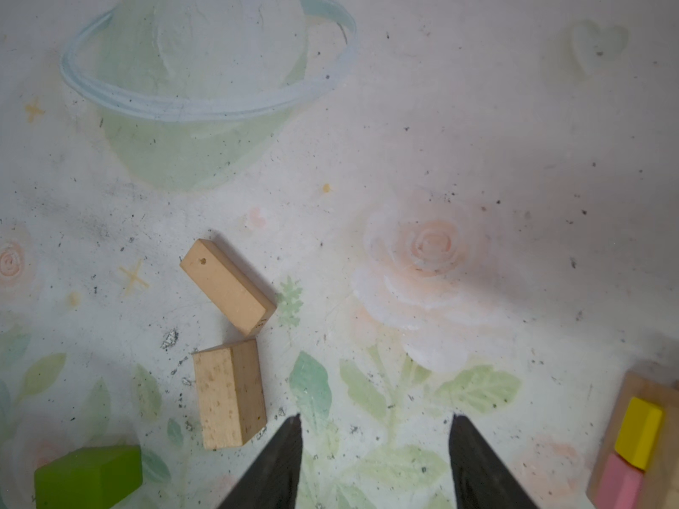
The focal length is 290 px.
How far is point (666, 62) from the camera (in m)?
0.175
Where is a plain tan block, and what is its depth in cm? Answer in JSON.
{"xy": [226, 366], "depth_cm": 18.6}
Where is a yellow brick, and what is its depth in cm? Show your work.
Location: (645, 414)
Edges: (628, 462), (649, 402)
Apparent size = sqrt((649 - 628)^2 + (462 - 402)^2) = 64 px
True size ≈ 3.1 cm
Distance = focal length * true size / apparent size = 290 * 3.1 / 64 = 14.0 cm
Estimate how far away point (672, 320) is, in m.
0.169
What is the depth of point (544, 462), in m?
0.178
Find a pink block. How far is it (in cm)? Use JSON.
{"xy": [622, 478], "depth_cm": 14.7}
